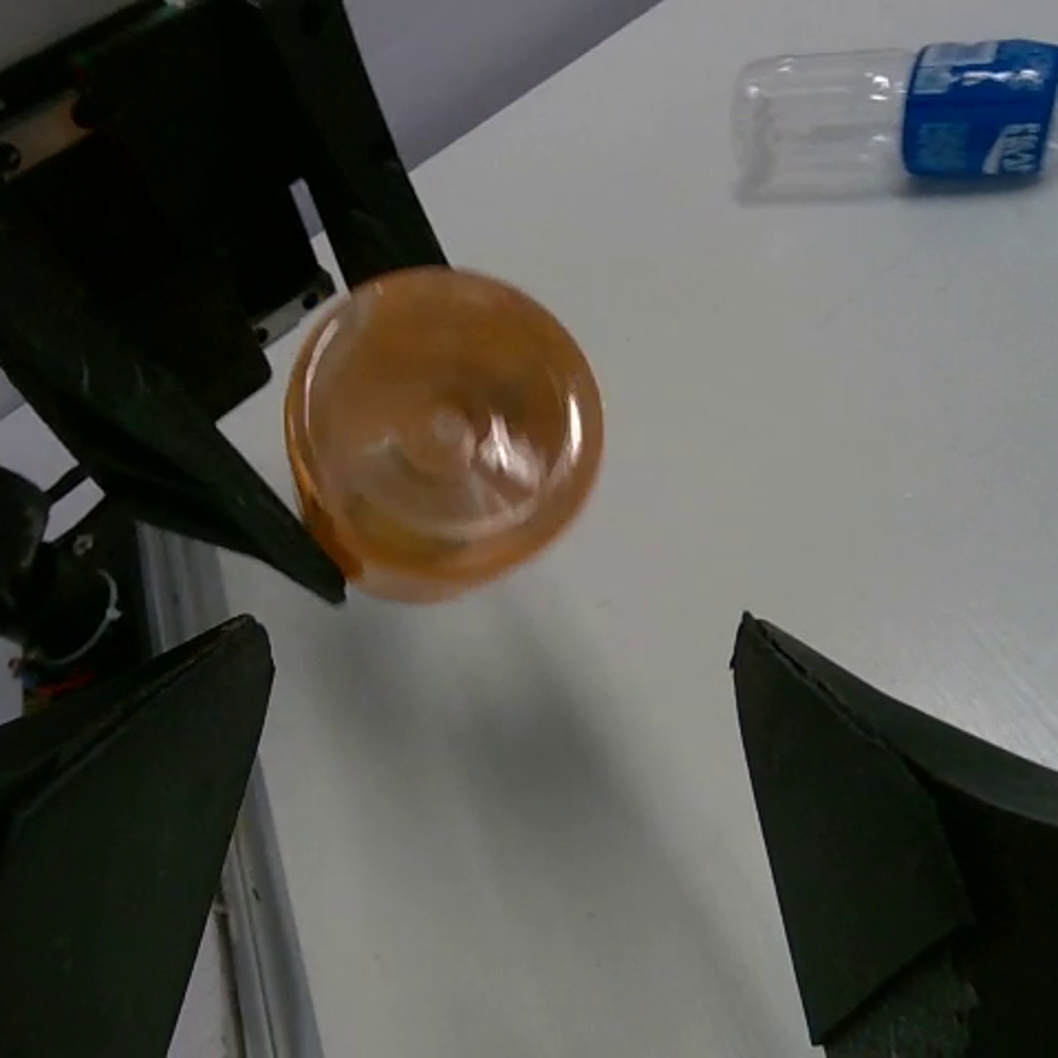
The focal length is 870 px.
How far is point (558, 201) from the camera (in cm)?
60.7
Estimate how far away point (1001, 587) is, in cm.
36.0
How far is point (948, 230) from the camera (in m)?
0.462
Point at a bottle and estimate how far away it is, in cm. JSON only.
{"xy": [849, 122], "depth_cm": 48.6}
